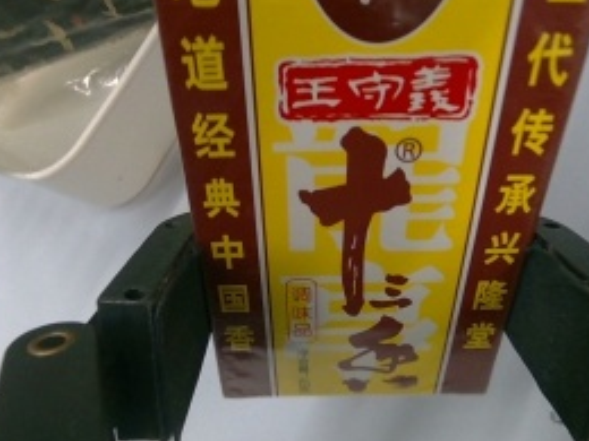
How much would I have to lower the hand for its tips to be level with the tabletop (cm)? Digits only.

6.6

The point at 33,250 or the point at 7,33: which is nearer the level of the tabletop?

point at 33,250

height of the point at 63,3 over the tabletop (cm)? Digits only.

5.6

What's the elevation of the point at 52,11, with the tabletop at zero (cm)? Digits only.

5.5

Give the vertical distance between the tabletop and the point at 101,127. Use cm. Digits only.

4.8

